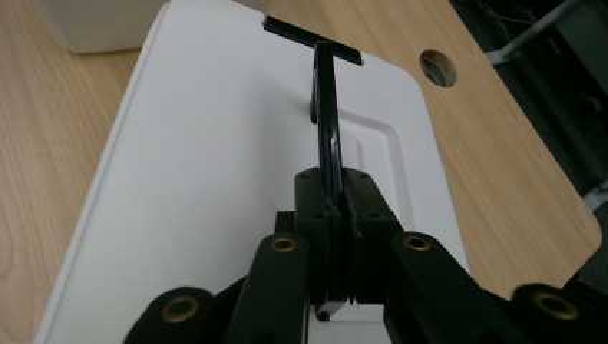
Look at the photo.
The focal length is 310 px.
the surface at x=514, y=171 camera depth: 12.8 in
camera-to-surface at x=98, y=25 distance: 7.8 in
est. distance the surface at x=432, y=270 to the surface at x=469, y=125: 12.2 in
